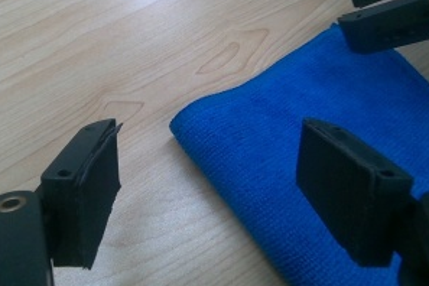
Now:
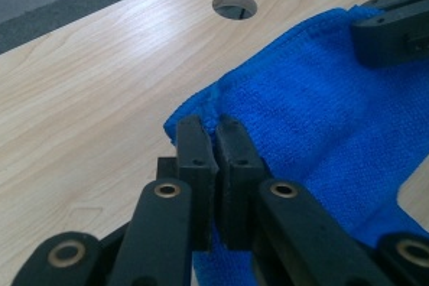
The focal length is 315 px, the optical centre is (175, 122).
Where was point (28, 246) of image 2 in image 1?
[54, 139]
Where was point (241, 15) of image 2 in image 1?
out of view
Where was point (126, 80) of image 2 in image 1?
out of view
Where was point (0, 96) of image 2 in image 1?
out of view
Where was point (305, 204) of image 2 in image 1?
on the gripper
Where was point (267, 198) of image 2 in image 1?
on the gripper
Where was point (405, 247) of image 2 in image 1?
on the gripper
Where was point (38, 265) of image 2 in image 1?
on the gripper
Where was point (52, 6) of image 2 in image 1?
out of view
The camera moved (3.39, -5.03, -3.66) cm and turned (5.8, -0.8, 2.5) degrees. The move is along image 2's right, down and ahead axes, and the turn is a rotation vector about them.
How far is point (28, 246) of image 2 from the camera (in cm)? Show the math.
In image 1: (54, 139)
Lens distortion: small
Corrected for the turn = (54, 139) rotated by (-5.8, 0.8, -2.5) degrees = (59, 176)
Parallax in y = 176 - 246 = -70 px
Pixels from centre = 176 - 122 = 54 px
Depth = (focal length * move down - pixels from centre * move ahead) / parallax = (315 * (-5.03) - 54 * (-3.66)) / (-70) = (-1584.45 - (-197.64)) / (-70) = -1386.81 / (-70) = 19.8 cm
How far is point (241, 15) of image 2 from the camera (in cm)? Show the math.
In image 1: out of view, so can't triangulate
Depth by eye ~ 34.6 cm
